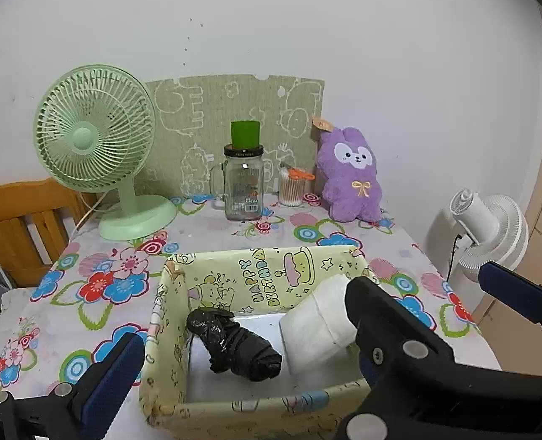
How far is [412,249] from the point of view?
17.67 inches

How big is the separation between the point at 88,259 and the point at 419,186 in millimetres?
843

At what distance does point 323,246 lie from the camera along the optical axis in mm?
259

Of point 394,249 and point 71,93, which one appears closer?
point 71,93

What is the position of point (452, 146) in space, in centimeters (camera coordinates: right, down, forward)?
(55.2, -24.7, 62.9)

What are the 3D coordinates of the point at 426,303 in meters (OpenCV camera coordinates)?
(0.237, 0.114, 0.323)

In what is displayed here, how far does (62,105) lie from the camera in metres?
0.26

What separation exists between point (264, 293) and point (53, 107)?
0.40 meters

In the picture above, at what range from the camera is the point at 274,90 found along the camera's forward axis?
0.52 metres

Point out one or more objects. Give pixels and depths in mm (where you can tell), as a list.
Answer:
- wooden chair (8, 224)
- folded white cloth (314, 328): 223 mm
- yellow cartoon-print fabric box (247, 413): 112 mm
- black bundled bag (237, 348): 213 mm
- green desk fan (100, 152): 314 mm
- cotton-swab holder (292, 184): 542 mm

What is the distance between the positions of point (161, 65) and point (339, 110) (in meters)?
0.41

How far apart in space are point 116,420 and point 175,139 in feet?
1.77

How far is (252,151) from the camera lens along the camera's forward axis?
442mm

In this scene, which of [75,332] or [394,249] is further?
[394,249]

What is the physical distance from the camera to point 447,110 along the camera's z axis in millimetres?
572

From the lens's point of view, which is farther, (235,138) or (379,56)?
(379,56)

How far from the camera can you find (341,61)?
501 millimetres

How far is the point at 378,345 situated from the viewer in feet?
0.20
